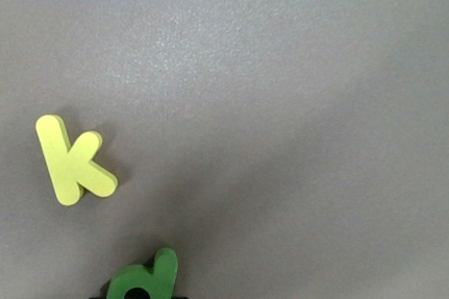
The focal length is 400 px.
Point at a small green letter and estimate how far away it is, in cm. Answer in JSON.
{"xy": [140, 291], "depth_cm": 15.6}
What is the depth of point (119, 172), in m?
0.152
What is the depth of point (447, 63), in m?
0.146
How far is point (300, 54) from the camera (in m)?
0.145
